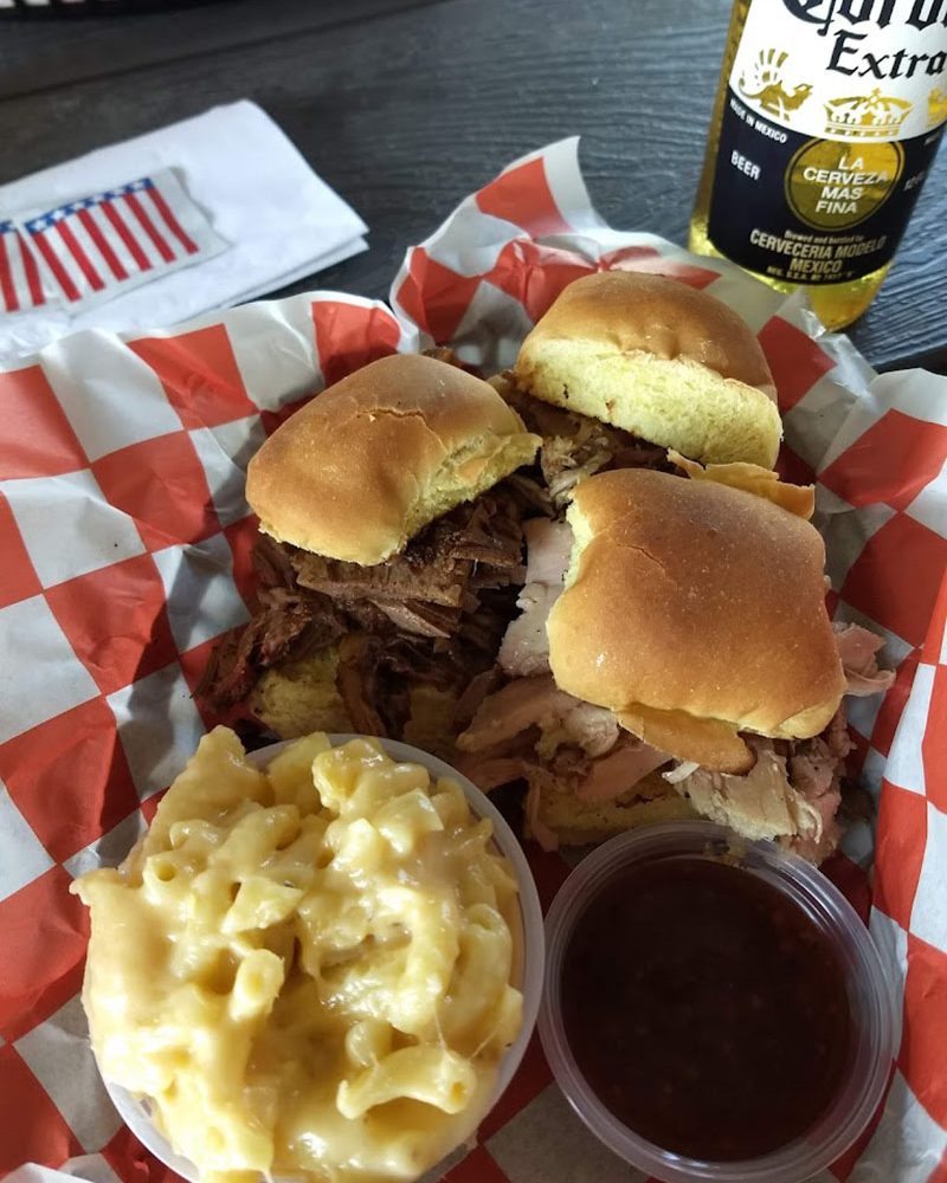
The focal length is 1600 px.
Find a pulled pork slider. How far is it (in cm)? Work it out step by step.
Position in the image: (678, 663)
Edge pixels: (579, 840), (778, 482)
Size in the image = √((778 - 579)² + (840 - 482)²) = 410 px
Actual size ≈ 7.9 cm
Distance = focal length × actual size / size in the image = 1600 × 7.9 / 410 = 30.8 cm
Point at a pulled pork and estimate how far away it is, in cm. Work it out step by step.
Position in the image: (385, 613)
Edge pixels: (198, 691), (520, 563)
Size in the image = √((520 - 198)² + (691 - 563)²) = 347 px
Actual size ≈ 7.3 cm
Distance = focal length × actual size / size in the image = 1600 × 7.3 / 347 = 33.7 cm
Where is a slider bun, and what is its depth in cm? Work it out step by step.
Position in the image: (695, 615)
Edge pixels: (577, 487), (813, 734)
Size in the image = √((813 - 577)² + (734 - 487)²) = 342 px
Actual size ≈ 6.5 cm
Distance = focal length × actual size / size in the image = 1600 × 6.5 / 342 = 30.4 cm
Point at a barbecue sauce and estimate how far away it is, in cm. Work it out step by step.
Position in the image: (704, 1009)
Edge pixels: (612, 879), (797, 1135)
Size in the image = √((797 - 612)² + (1135 - 879)²) = 316 px
Actual size ≈ 6.2 cm
Distance = focal length × actual size / size in the image = 1600 × 6.2 / 316 = 31.4 cm
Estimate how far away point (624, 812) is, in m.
0.34
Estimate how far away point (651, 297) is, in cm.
34.0
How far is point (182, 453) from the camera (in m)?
0.36
